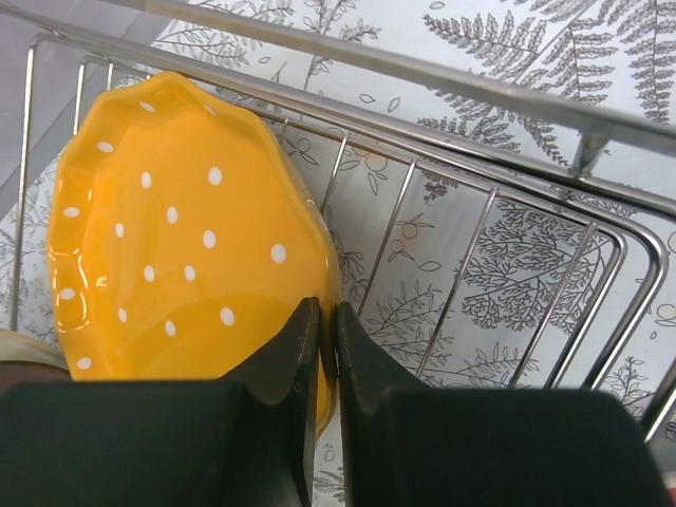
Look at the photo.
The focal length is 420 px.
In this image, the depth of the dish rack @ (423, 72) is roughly 164 mm.
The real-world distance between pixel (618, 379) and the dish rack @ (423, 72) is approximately 142 mm.
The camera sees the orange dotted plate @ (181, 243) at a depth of 168 mm.
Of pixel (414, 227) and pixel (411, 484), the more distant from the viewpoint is pixel (414, 227).
